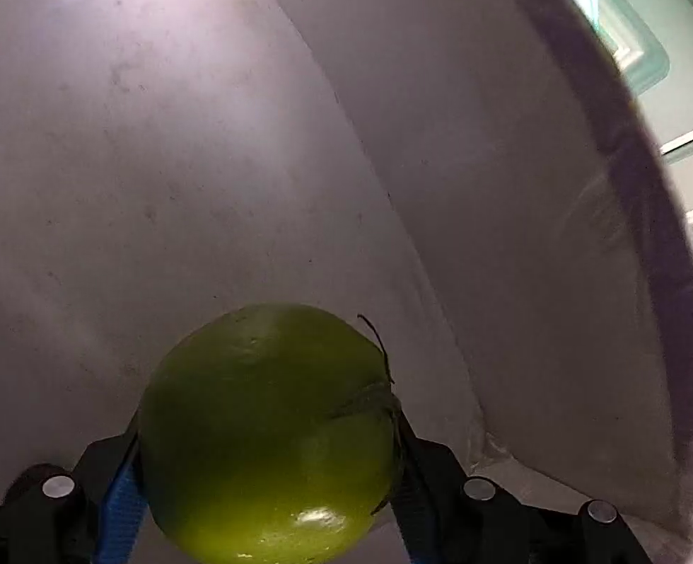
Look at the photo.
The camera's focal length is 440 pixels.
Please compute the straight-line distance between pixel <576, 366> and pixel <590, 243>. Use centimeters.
~3.7 cm
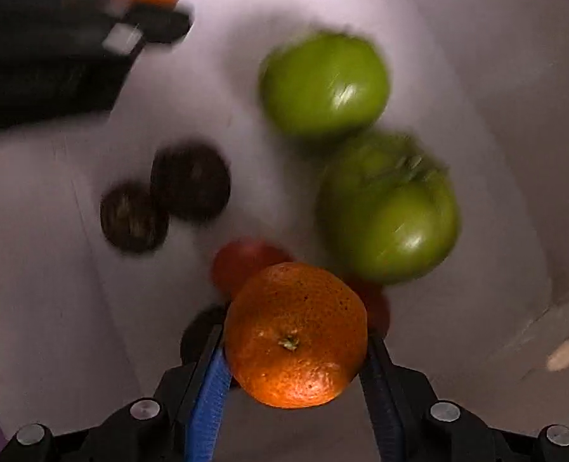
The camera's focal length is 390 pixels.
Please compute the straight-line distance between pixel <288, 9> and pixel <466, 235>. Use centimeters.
~16.9 cm
